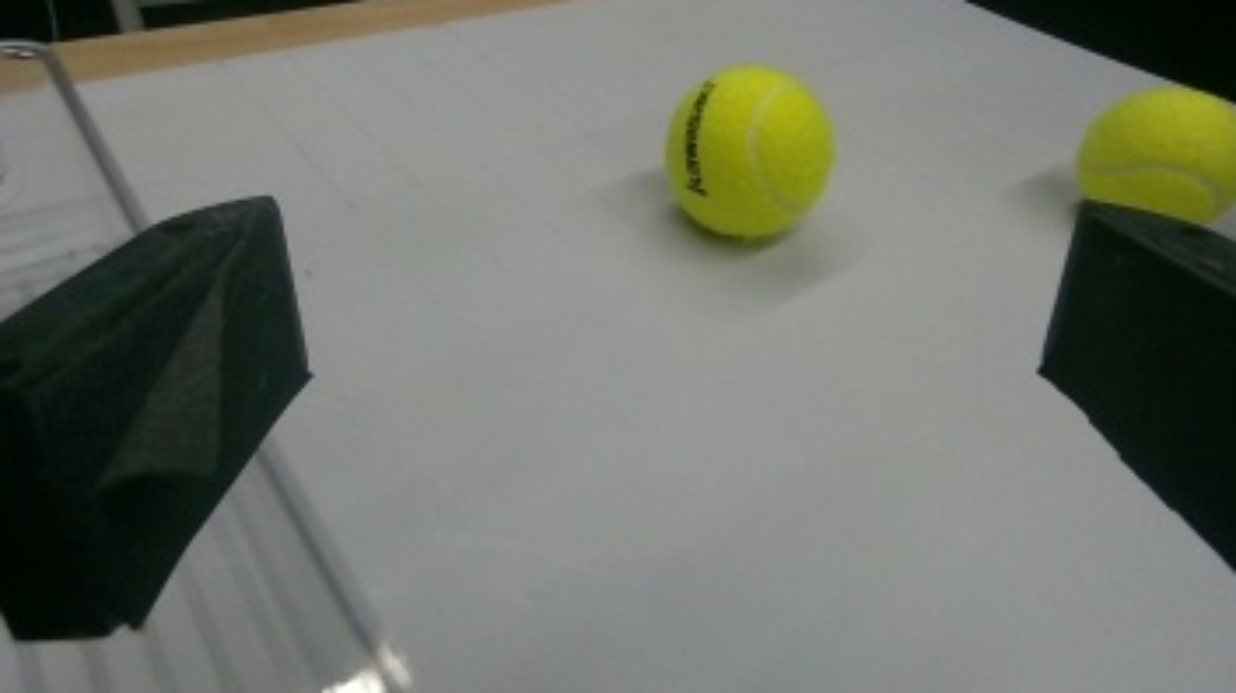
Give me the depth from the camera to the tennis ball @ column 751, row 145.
0.275 metres
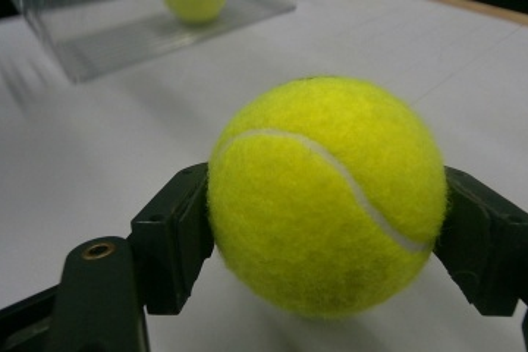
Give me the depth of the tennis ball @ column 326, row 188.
0.064 metres
